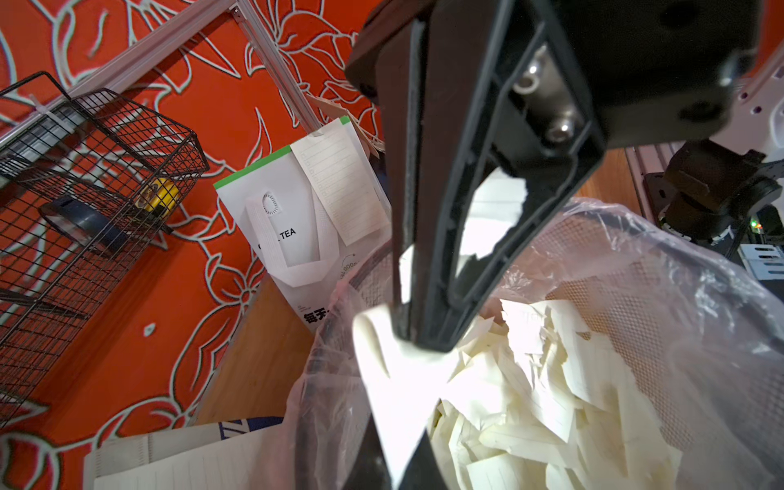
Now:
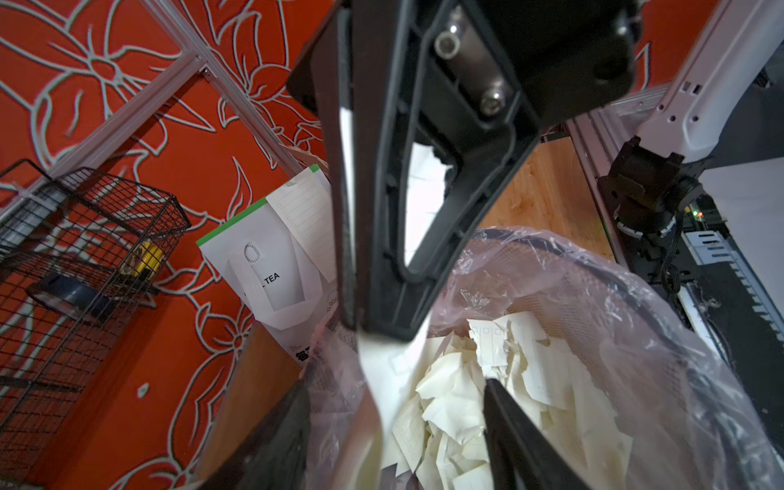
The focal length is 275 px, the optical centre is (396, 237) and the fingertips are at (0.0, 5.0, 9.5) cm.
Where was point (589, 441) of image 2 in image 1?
[634, 449]
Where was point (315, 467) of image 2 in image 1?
[327, 430]
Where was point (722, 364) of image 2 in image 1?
out of view
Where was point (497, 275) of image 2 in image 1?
[546, 253]
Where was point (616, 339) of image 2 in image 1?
[706, 338]
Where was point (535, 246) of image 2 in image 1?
[606, 221]
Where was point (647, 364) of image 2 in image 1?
[744, 371]
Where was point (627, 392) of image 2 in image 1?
[698, 402]
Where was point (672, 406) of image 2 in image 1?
[769, 424]
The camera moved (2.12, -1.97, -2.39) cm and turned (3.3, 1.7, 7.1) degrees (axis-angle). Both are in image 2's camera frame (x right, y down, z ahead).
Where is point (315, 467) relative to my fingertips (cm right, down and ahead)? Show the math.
In image 1: (327, 430)
Lens distortion: small
Without the rotation = (327, 430) rotated by (-3.3, -1.7, -7.1) degrees = (342, 464)
Parallax in x = 342 − 315 = 27 px
Pixels from centre = 342 − 396 = -54 px
Depth = (focal length × move right − pixels from centre × move ahead) / parallax = (275 × 2.12 − (-54) × (-2.39)) / 27 = (583 − 129.06) / 27 = 453.94 / 27 = 16.8 cm
Right of the camera ≈ -5.0 cm
Down from the camera ≈ 13.2 cm
Offset = (right, down, depth) − fingertips = (-5.0, 13.2, 16.8) − (0.0, 5.0, 9.5) = (-5.0, 8.2, 7.3) cm
Between the fingers? no
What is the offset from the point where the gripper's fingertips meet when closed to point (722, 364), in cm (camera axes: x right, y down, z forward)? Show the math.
In image 1: out of view, so can't triangulate
Depth ≈ 12.3 cm
Right of the camera ≈ 14.6 cm
Down from the camera ≈ 5.4 cm
Offset = (right, down, depth) − fingertips = (14.6, 5.4, 12.3) − (0.0, 5.0, 9.5) = (14.6, 0.4, 2.8) cm
Between the fingers? no
